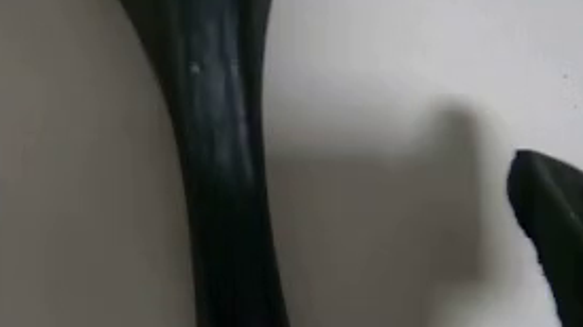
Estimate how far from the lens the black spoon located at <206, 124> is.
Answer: About 13.8cm.
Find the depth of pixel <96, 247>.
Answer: About 15.0cm.
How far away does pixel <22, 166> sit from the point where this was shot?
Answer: About 14.9cm.
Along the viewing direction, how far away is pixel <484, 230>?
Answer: About 16.2cm.
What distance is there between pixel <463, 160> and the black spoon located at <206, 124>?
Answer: About 6.1cm.
